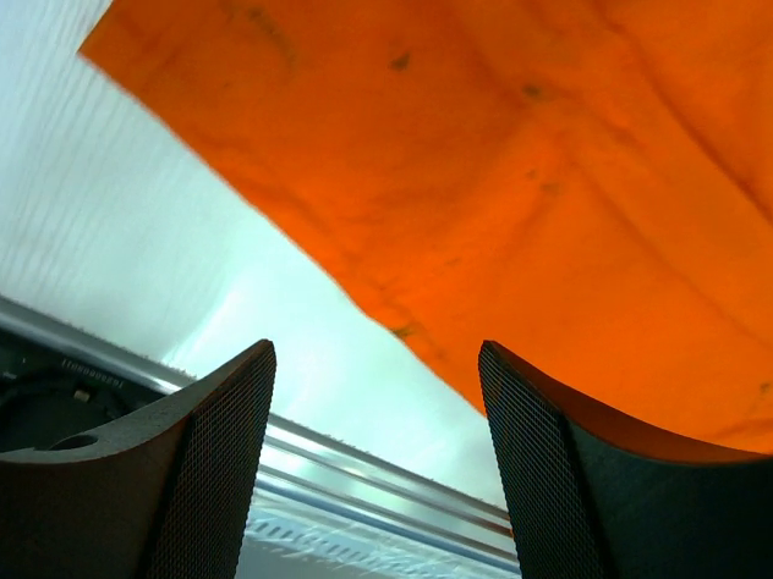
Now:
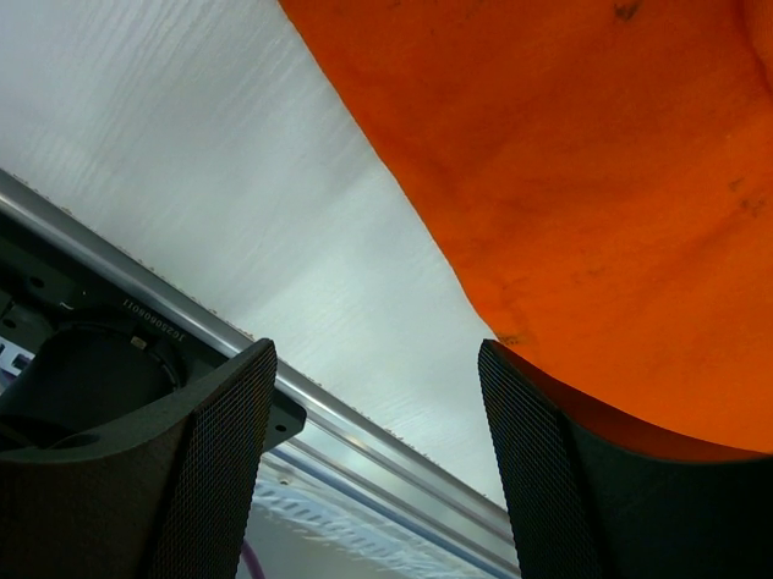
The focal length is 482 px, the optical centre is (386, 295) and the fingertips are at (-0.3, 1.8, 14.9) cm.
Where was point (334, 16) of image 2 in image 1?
[181, 96]
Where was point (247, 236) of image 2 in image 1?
[158, 284]
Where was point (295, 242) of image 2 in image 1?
[200, 282]
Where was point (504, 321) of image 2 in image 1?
[392, 317]
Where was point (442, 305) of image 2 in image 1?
[337, 312]
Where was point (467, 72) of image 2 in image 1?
[297, 125]
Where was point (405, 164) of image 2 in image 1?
[271, 203]
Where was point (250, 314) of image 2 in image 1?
[177, 352]
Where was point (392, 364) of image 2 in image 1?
[312, 373]
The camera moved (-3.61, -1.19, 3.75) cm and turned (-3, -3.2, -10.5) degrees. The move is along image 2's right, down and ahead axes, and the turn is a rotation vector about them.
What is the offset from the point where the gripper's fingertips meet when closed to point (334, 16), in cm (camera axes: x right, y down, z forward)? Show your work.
In image 1: (181, 96)
Lens distortion: small
Without the rotation = (181, 96) rotated by (3, 3.2, 10.5) degrees = (249, 38)
Parallax in x = 249 - 334 = -85 px
Pixels from centre = 249 - 386 = -137 px
Depth = (focal length * move right - pixels from centre * move ahead) / parallax = (482 * (-3.61) - (-137) * 3.75) / (-85) = (-1740.02 - (-513.75)) / (-85) = -1226.27 / (-85) = 14.4 cm
Right of the camera = (x - centre x) * depth / focal length = (334 - 386) * 14.4 / 482 = -1.6 cm
Down from the camera = (y - centre y) * depth / focal length = (16 - 295) * 14.4 / 482 = -8.3 cm
From the fingertips = (right, down, depth) - fingertips = (-1.6, -8.3, 14.4) - (-0.3, 1.8, 14.9) = (-1.3, -10.1, -0.5) cm
Between the fingers? no
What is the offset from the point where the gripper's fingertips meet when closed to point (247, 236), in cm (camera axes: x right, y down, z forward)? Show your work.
In image 1: (158, 284)
Lens distortion: small
Without the rotation = (158, 284) rotated by (3, 3.2, 10.5) degrees = (197, 221)
Parallax in x = 197 - 247 = -50 px
Pixels from centre = 197 - 386 = -189 px
Depth = (focal length * move right - pixels from centre * move ahead) / parallax = (482 * (-3.61) - (-189) * 3.75) / (-50) = (-1740.02 - (-708.75)) / (-50) = -1031.27 / (-50) = 20.6 cm
Right of the camera = (x - centre x) * depth / focal length = (247 - 386) * 20.6 / 482 = -5.9 cm
Down from the camera = (y - centre y) * depth / focal length = (236 - 295) * 20.6 / 482 = -2.5 cm
From the fingertips = (right, down, depth) - fingertips = (-5.9, -2.5, 20.6) - (-0.3, 1.8, 14.9) = (-5.6, -4.3, 5.7) cm
Between the fingers? no
